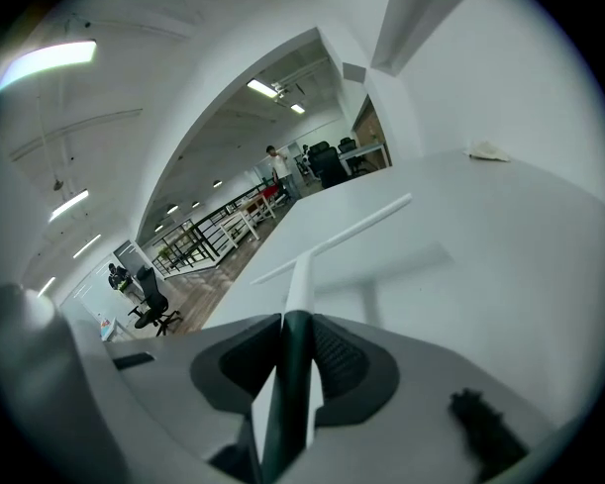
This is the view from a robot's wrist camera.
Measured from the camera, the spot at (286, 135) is 524 cm away.
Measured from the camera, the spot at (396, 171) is 56 cm away.
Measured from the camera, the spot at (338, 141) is 501 cm away.
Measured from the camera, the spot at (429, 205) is 28 cm away.
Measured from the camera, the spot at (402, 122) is 91 cm away.
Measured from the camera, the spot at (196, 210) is 481 cm away.
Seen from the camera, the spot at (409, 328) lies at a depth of 13 cm.
